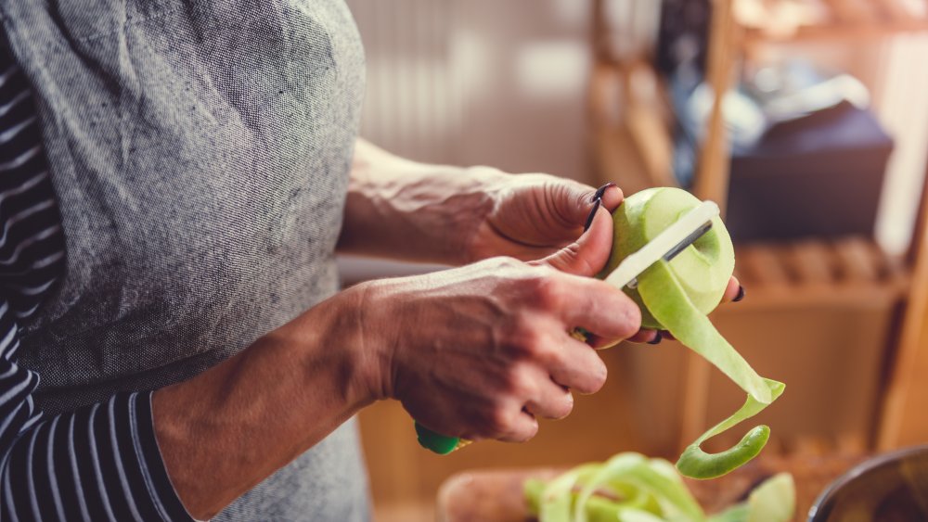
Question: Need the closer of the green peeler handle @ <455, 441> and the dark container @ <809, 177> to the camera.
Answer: green peeler handle

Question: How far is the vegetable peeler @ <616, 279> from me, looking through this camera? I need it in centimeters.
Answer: 68.7

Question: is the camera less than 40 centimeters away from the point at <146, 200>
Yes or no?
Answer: no

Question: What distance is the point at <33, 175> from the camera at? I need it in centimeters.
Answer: 68.9

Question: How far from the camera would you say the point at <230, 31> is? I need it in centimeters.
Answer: 74.3

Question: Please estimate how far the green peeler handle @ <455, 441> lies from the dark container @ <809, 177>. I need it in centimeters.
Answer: 90.7

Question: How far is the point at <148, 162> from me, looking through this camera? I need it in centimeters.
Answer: 71.7

